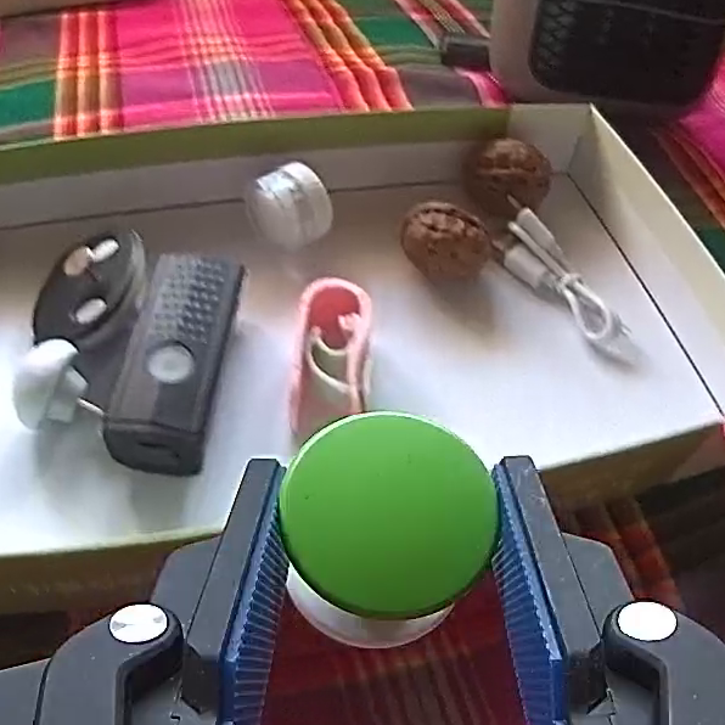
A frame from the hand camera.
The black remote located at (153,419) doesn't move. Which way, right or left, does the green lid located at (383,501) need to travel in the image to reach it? left
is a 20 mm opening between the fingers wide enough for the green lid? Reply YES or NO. NO
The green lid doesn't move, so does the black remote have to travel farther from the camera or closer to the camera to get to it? closer
